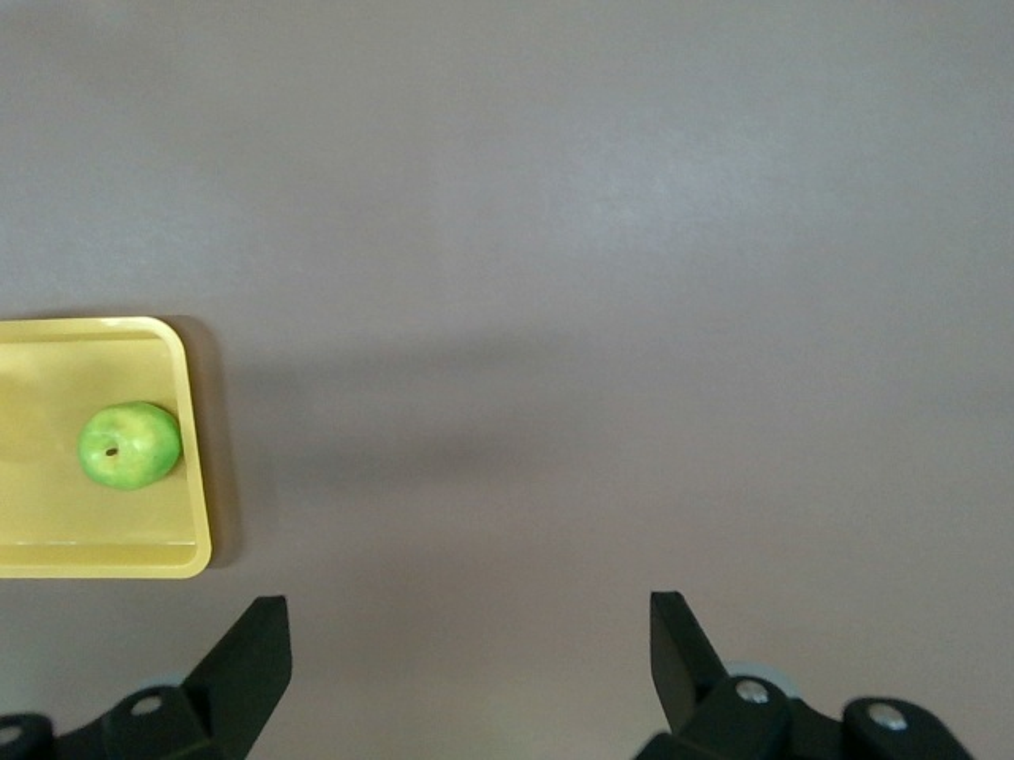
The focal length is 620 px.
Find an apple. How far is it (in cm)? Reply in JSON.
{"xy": [130, 444], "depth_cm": 54.3}
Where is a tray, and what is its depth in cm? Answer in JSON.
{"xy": [48, 547], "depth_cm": 64.0}
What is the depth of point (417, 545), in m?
0.616
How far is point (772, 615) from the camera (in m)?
0.600
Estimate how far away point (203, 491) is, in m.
0.605
